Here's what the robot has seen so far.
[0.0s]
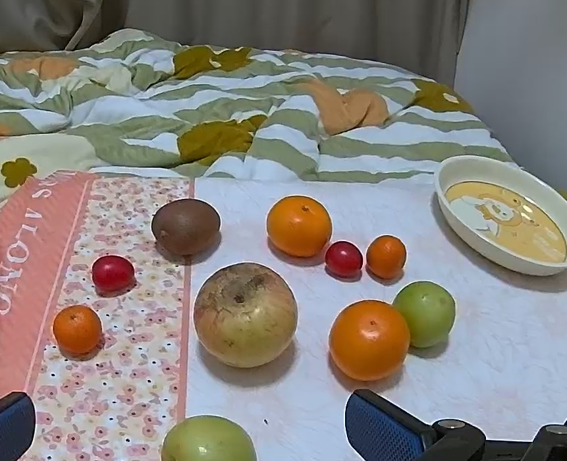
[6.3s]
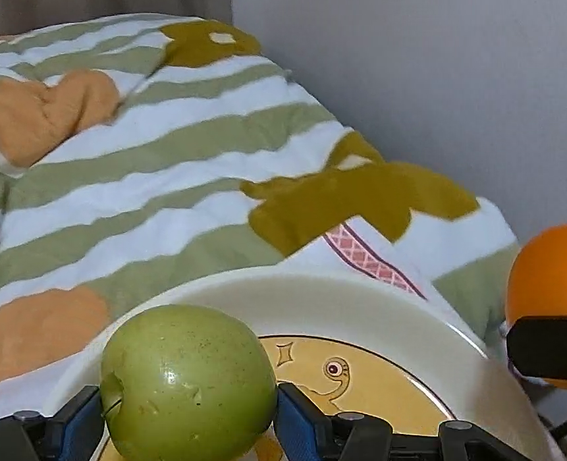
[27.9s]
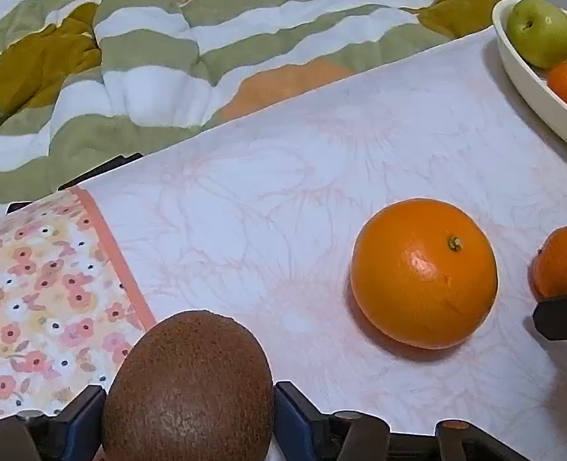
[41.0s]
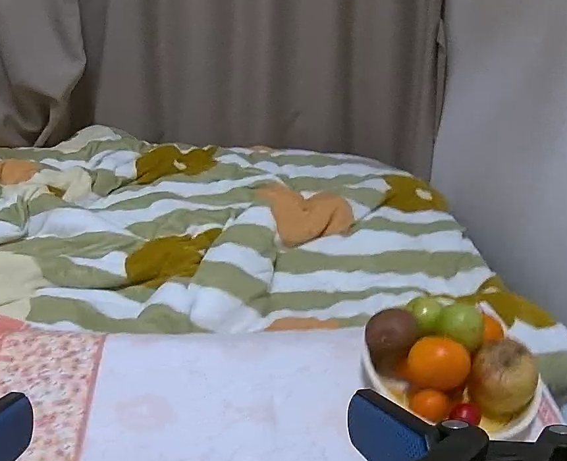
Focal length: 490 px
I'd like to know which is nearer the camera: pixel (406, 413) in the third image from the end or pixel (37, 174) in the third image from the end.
Pixel (406, 413) in the third image from the end is closest.
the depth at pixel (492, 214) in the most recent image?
49.7 in from the camera.
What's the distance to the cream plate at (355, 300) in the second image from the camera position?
Maybe 8.5 in.
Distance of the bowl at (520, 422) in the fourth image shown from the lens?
15.8 in from the camera.
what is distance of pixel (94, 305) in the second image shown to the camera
Maybe 15.4 in.
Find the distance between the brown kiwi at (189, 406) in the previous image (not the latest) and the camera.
Looks like 4.9 in.
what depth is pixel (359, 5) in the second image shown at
31.8 in or so.
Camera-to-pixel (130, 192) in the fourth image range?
About 45.3 in.
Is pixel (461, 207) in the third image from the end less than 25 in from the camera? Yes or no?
Yes.
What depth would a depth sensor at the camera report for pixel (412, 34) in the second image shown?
Approximately 29.0 in.
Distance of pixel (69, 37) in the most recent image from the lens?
47.4 in from the camera.
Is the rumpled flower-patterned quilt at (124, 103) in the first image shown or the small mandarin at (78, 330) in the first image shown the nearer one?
Looks like the small mandarin.
